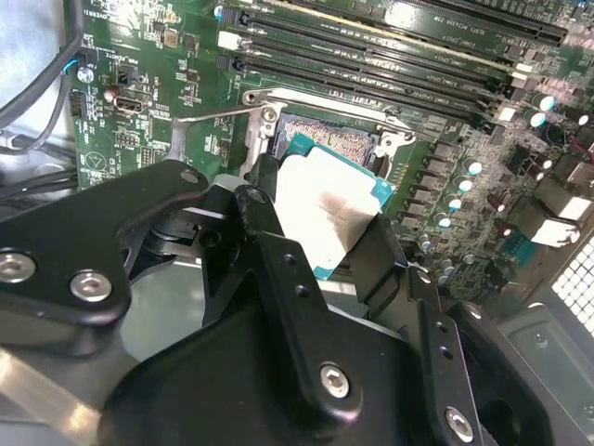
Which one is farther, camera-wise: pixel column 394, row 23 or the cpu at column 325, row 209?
pixel column 394, row 23
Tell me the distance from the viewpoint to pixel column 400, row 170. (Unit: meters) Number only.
0.232
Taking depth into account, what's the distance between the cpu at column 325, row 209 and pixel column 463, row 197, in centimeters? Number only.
14.2
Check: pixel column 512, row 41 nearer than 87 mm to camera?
Nope.
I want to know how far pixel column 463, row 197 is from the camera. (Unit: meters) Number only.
0.244
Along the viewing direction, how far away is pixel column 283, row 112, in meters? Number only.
0.206
